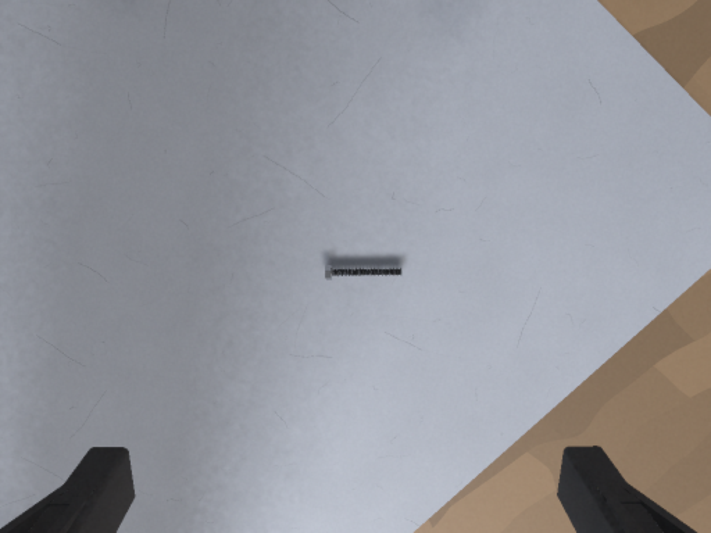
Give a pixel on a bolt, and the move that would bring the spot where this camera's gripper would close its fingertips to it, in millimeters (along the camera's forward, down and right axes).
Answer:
(358,272), offset (74, -39, 3)

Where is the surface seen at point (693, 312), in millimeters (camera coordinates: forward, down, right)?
(182, 16, 116)

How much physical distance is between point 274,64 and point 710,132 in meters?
0.138

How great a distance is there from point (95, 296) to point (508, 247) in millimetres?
147

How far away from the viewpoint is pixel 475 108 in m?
0.168

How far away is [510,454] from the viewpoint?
0.199m

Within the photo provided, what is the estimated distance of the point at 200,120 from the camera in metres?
0.173

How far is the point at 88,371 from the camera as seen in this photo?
199 mm

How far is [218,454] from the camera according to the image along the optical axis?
206 mm

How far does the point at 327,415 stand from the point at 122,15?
0.151 m

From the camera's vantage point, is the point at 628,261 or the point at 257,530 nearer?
the point at 628,261

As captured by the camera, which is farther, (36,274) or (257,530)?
(257,530)

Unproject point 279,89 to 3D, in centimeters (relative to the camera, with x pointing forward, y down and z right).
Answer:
(16.9, -5.6, -2.4)

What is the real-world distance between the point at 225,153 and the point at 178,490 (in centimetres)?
13.4

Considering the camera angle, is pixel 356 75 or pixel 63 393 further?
pixel 63 393

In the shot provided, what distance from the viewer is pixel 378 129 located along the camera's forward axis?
171mm

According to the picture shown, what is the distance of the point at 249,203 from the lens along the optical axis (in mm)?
179

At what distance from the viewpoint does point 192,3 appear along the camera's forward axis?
0.164 metres
